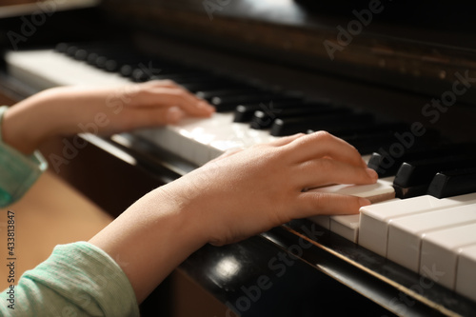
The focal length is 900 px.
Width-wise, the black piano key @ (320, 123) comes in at 1.1 cm.
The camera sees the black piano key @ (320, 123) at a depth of 70.5 cm.
